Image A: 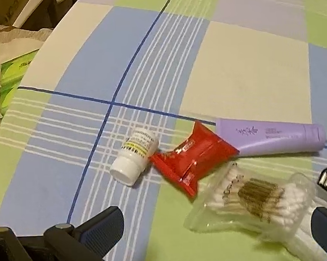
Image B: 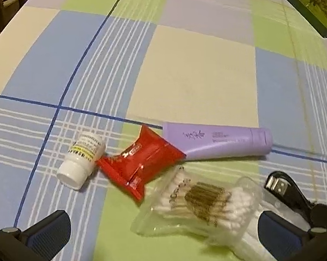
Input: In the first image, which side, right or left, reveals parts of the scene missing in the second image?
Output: left
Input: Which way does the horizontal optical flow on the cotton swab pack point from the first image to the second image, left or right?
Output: left
